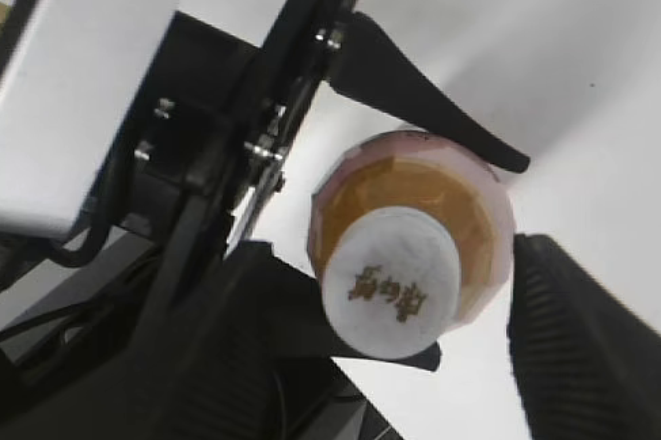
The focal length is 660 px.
For a two-finger grasp, how wide is the white cap in inches? Round it.
1
